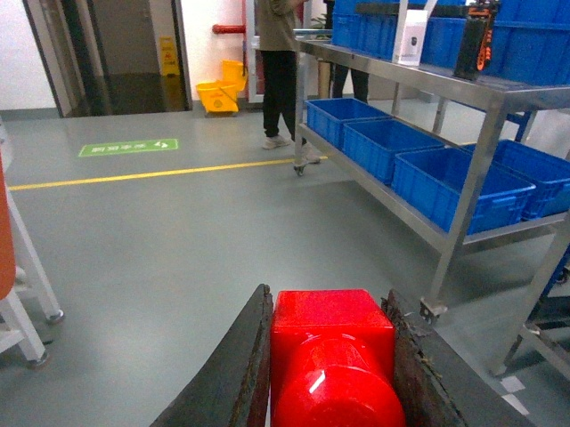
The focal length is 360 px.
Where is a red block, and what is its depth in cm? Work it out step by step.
Pixel: (331, 335)
Edge pixels: (271, 358), (393, 358)
Span in pixels = 393 - 271 = 122 px
Actual span ≈ 3.0 cm
Depth = focal length × actual span / span in pixels = 360 × 3.0 / 122 = 8.9 cm
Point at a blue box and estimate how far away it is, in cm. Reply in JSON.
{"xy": [327, 115], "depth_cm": 201.9}
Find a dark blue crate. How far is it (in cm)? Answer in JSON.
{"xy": [372, 142], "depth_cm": 164.0}
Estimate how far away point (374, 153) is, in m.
1.64
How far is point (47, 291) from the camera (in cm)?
133.7
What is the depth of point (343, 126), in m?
1.91
